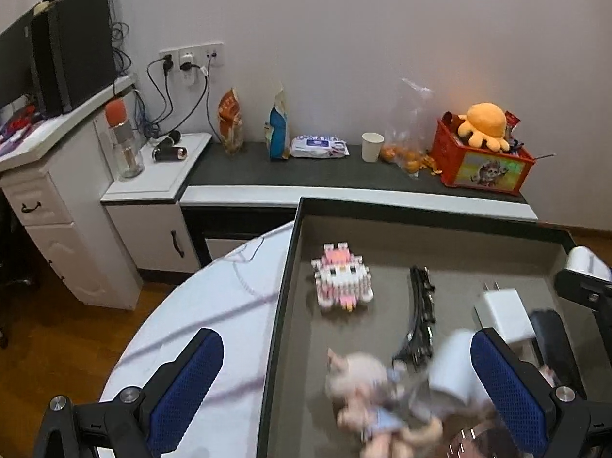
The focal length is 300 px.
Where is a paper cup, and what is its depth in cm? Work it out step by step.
Position in the image: (372, 147)
Endpoints: (371, 163), (373, 132)
Span in the image = sqrt((373 - 371)**2 + (163 - 132)**2) = 31 px
True span ~ 10.6 cm
Depth = focal length * true span / span in the image = 300 * 10.6 / 31 = 102.6 cm
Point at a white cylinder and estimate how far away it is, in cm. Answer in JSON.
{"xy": [454, 374], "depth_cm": 15.3}
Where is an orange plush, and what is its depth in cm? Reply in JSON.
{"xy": [483, 122], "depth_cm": 83.7}
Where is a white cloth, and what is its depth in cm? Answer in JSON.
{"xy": [234, 351], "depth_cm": 20.3}
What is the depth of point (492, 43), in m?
0.774
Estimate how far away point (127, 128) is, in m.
0.681
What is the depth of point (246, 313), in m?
0.227
